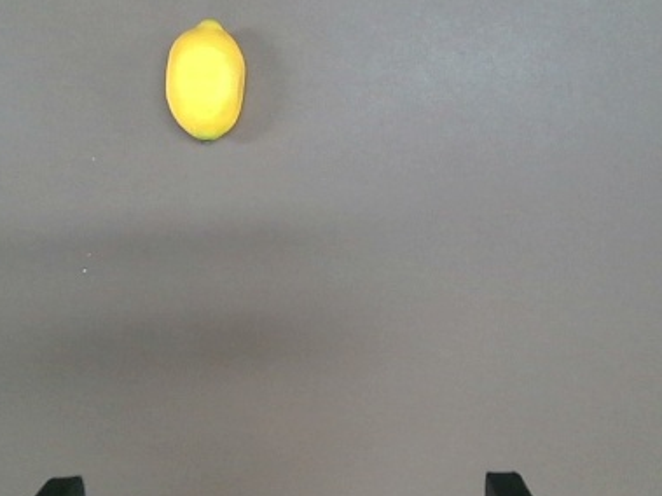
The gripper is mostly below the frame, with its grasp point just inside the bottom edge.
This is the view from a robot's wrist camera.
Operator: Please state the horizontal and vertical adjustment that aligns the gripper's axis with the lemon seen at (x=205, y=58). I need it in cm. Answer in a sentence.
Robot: The in-plane displacement from the gripper axis to the lemon seen at (x=205, y=58) amounts to 7.9 cm left and 15.4 cm up.
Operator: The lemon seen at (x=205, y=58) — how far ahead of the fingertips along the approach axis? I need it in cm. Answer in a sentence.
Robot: Along the tool axis, the lemon seen at (x=205, y=58) sits beyond the tool tip by 35.5 cm.
